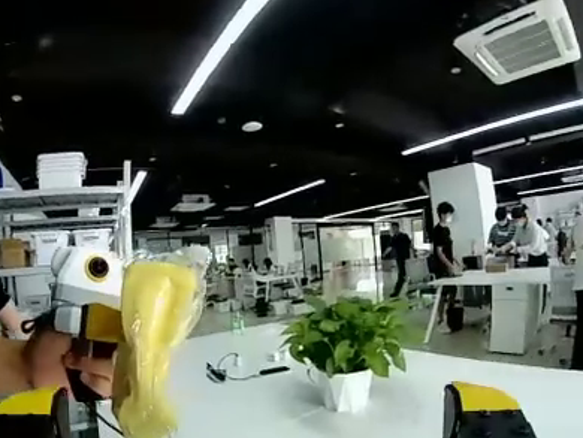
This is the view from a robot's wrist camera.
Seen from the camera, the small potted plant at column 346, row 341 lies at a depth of 69.8 cm.
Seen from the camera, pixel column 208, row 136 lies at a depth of 363.9 cm.
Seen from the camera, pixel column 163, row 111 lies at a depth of 291.8 cm.
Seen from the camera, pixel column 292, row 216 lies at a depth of 572.0 cm.
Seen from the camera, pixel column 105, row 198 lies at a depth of 214.4 cm.
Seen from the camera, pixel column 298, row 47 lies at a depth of 223.1 cm.
